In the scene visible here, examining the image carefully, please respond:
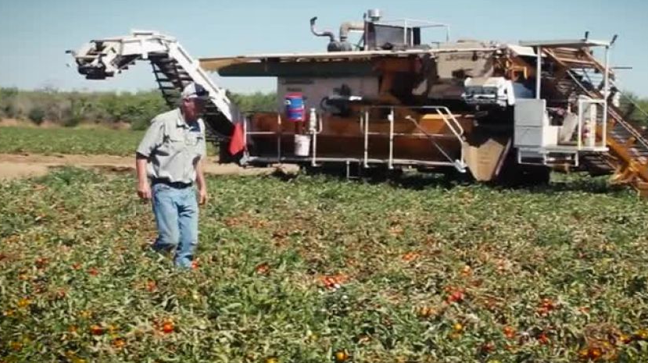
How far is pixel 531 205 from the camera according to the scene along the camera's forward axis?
14.5m

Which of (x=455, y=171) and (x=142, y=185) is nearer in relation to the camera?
(x=142, y=185)

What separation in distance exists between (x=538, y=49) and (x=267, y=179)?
18.1ft

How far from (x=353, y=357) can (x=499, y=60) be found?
41.8 feet

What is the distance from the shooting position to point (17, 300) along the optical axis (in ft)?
21.9

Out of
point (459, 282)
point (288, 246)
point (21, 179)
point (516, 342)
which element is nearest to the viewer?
point (516, 342)

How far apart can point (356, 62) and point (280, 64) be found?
1.73m

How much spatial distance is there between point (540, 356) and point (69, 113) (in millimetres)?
47813

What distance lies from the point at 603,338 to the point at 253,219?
685 centimetres

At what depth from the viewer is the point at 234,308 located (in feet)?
22.5

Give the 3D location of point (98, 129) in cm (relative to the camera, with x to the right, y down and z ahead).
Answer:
(-1072, -249, 4999)

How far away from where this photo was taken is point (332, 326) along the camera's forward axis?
6.62m

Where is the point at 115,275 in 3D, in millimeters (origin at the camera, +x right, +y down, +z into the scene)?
(-1562, 708, 7898)

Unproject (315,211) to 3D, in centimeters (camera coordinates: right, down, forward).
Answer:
(-11, 39, 1382)

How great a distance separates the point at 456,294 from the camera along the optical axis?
7739 millimetres

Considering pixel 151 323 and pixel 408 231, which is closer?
pixel 151 323

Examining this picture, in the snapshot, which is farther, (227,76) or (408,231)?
(227,76)

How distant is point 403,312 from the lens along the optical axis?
6.75m

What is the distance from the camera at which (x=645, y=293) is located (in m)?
7.94

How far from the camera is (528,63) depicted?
1802cm

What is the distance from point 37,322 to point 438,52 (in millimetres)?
13273

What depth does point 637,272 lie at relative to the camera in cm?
879

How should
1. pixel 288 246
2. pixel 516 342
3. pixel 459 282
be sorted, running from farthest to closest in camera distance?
pixel 288 246
pixel 459 282
pixel 516 342
